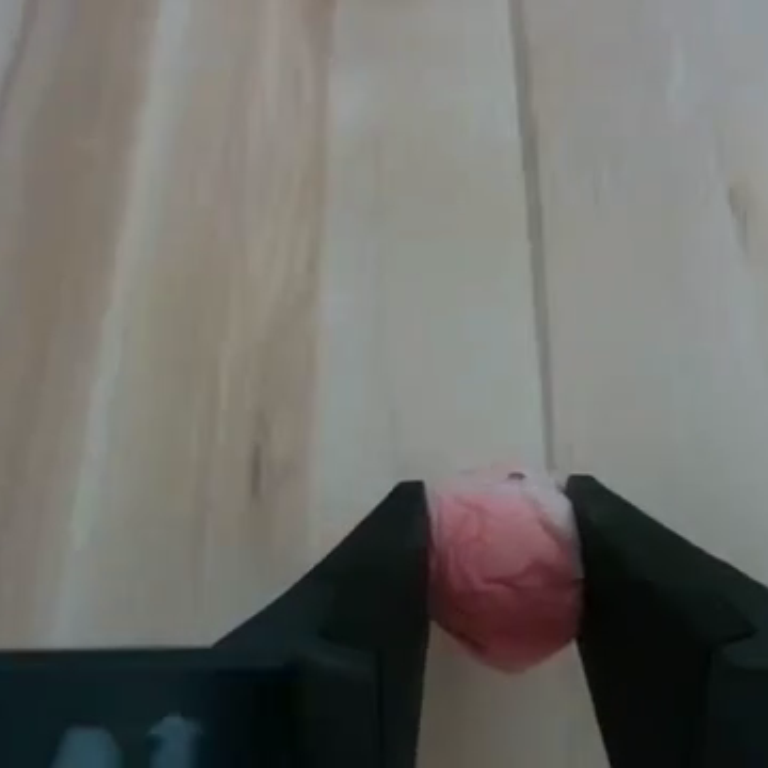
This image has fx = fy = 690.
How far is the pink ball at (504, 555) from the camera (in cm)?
9.3
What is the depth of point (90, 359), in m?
0.14
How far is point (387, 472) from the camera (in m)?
0.13
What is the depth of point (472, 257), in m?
0.14
